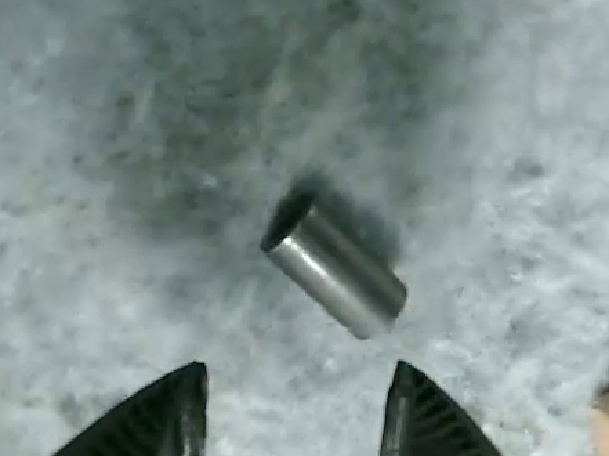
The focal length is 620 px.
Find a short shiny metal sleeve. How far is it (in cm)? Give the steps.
Position in the image: (337, 271)
Endpoints: (276, 214), (391, 320)
Size in pixels = sqrt((391 - 276)**2 + (320 - 214)**2) = 156 px
Physical size ~ 4.1 cm
Distance from the camera = focal length * physical size / size in pixels = 620 * 4.1 / 156 = 16.3 cm
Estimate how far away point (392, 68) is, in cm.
14.6
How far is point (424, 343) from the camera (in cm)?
16.7
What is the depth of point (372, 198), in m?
0.153
